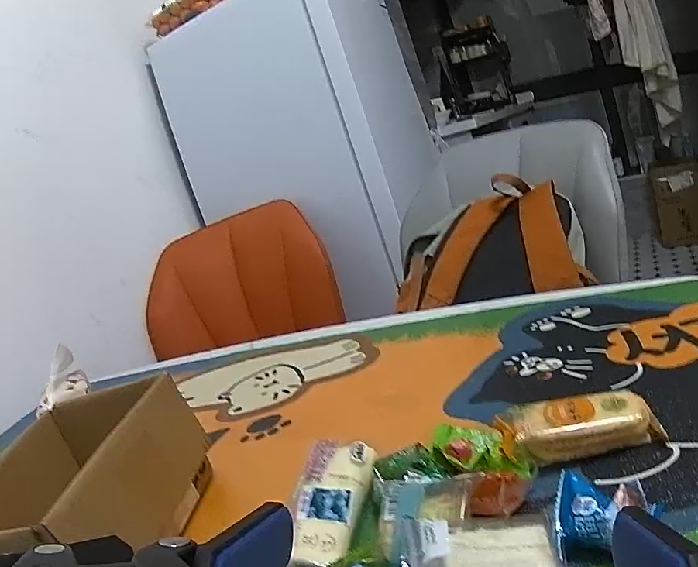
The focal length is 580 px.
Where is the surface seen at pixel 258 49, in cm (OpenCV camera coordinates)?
(-23.1, -56.2, 131.1)

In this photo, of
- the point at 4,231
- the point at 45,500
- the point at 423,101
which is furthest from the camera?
the point at 423,101

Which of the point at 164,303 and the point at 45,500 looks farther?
the point at 164,303

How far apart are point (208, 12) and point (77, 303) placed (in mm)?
758

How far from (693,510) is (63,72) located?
147.0 centimetres

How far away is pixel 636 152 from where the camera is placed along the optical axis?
115.39 inches

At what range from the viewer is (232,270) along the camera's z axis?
139.3cm

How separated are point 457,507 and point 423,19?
10.616 feet

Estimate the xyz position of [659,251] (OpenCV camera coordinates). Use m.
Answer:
(1.500, -0.197, 2.556)

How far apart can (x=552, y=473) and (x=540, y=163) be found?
0.78 meters

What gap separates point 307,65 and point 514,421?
113.3cm

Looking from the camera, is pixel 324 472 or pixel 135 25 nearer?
pixel 324 472

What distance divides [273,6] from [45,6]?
0.58 meters

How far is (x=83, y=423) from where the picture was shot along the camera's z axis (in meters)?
0.49

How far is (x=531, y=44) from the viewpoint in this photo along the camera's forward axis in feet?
10.19

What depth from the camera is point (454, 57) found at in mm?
3102

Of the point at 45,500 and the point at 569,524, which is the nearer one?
the point at 569,524

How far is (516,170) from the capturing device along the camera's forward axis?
104.3 cm

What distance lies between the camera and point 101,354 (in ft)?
4.02

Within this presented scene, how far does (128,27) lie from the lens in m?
1.42

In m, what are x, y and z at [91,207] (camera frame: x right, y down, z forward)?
(-0.608, -0.194, 1.269)

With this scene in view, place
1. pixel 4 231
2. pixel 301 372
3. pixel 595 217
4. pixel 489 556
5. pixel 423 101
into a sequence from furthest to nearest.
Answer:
pixel 423 101 → pixel 4 231 → pixel 595 217 → pixel 301 372 → pixel 489 556

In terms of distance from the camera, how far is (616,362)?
16.40 inches
